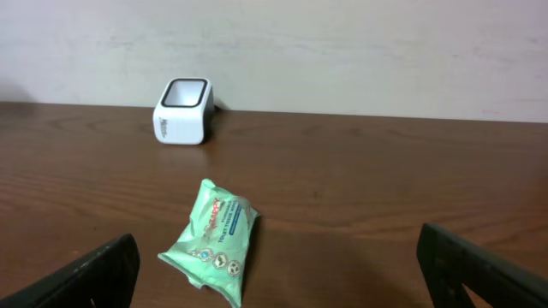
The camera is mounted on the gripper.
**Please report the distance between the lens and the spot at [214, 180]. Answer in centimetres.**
Approximately 39.5 centimetres

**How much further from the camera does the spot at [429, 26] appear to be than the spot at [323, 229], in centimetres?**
Approximately 16.5 centimetres

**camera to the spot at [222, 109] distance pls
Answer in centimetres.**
Approximately 61.3 centimetres

